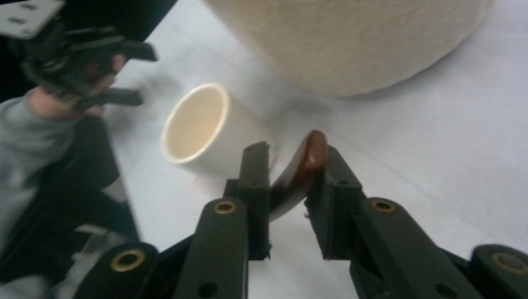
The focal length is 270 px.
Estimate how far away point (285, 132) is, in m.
0.228
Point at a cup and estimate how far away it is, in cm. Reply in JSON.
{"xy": [212, 153], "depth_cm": 17.3}
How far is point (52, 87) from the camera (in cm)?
29.3
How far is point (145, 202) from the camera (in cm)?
30.0
